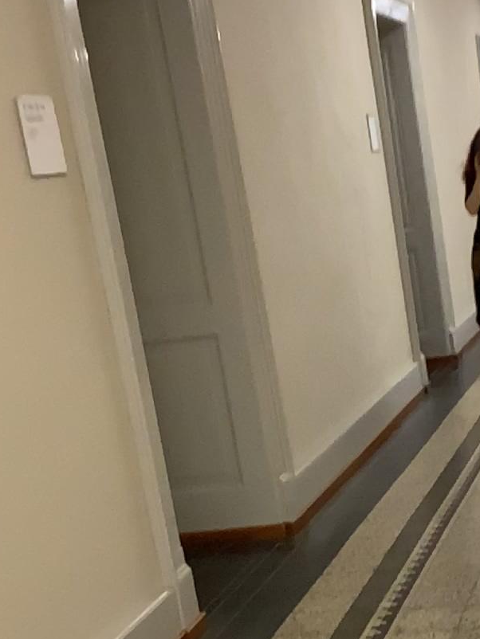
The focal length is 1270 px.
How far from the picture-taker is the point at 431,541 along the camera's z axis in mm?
4690

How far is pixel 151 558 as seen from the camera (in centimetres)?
402

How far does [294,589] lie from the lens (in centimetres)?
444

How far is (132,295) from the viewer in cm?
499

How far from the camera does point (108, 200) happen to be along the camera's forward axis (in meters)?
4.04

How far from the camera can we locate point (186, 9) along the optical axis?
197 inches

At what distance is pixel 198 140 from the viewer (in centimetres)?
502

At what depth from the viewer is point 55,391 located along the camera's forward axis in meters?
3.60

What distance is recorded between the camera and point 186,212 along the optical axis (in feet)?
16.5
